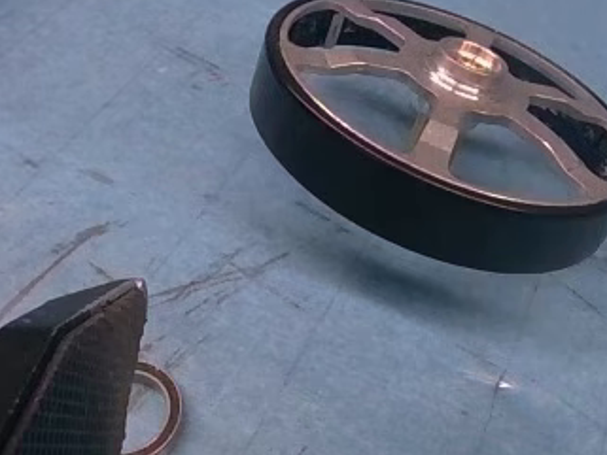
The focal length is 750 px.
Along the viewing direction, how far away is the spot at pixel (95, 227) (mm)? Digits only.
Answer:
166
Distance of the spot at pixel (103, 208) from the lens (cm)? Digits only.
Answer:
17.0
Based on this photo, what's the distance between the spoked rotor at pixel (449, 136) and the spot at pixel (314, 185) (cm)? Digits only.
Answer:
2.8
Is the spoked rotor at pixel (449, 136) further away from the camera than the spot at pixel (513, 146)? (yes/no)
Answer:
no
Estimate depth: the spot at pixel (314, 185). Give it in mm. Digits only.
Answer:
144
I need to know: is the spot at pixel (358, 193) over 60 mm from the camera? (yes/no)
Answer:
yes
